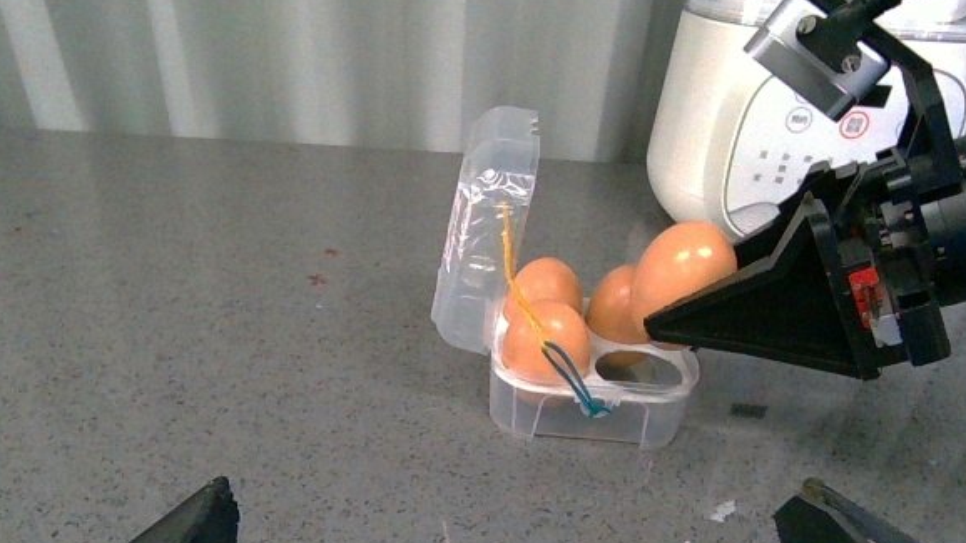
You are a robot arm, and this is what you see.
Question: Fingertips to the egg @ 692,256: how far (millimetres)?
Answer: Something like 213 millimetres.

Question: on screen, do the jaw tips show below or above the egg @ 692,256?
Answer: The jaw tips appear below the egg @ 692,256 in the shot.

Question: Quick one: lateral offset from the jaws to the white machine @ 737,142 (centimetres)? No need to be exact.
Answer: It's 19 centimetres right.

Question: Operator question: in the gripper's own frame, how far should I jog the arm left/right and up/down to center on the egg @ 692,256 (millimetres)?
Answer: Go 95 millimetres right and 32 millimetres down.

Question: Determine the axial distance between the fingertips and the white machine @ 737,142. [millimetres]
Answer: Approx. 393 millimetres.

